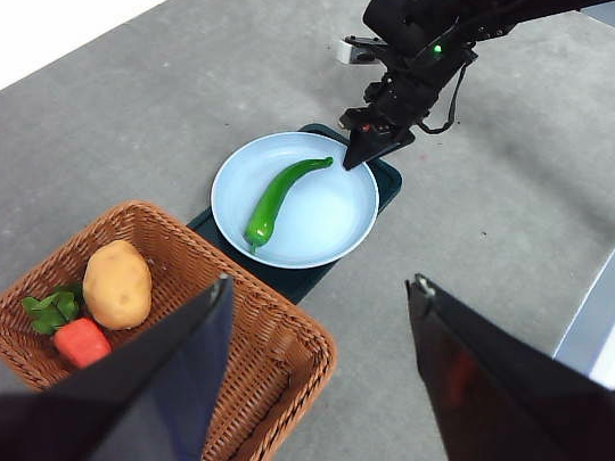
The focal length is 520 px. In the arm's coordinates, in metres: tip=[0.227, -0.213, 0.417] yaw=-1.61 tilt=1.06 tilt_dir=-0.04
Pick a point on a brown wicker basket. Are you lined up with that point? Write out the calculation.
Brown wicker basket: at (280, 335)
Going straight down, the gripper lands: below the image
Gap right in the image ~ -0.040 m
Gap up in the image ~ 0.154 m
Image right, in the arm's axes = (cos(yaw), sin(yaw)) = (cos(-1.61), sin(-1.61)) = (-0.039, -0.999)
Image up, in the arm's axes = (-sin(yaw), cos(yaw)) = (0.999, -0.039)
Move = gap right * image right + gap up * image up = -0.040 * (-0.039, -0.999) + 0.154 * (0.999, -0.039) = (0.155, 0.034) m
Target = tip + move = (0.227, -0.213) + (0.155, 0.034) = (0.382, -0.179) m
Distance to move = sqrt(0.155**2 + 0.034**2) = 0.159 m
Lined up (within 0.02 m)? 0.159 >= 0.02, so no
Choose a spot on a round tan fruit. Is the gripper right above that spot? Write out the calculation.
Round tan fruit: at (116, 285)
Going straight down, the gripper lands: below the image
Gap right in the image ~ -0.194 m
Gap up in the image ~ 0.184 m
Image right, in the arm's axes = (cos(yaw), sin(yaw)) = (cos(-1.61), sin(-1.61)) = (-0.039, -0.999)
Image up, in the arm's axes = (-sin(yaw), cos(yaw)) = (0.999, -0.039)
Move = gap right * image right + gap up * image up = -0.194 * (-0.039, -0.999) + 0.184 * (0.999, -0.039) = (0.191, 0.187) m
Target = tip + move = (0.227, -0.213) + (0.191, 0.187) = (0.418, -0.026) m
Distance to move = sqrt(0.191**2 + 0.187**2) = 0.267 m
Lined up (within 0.02 m)? 0.267 >= 0.02, so no
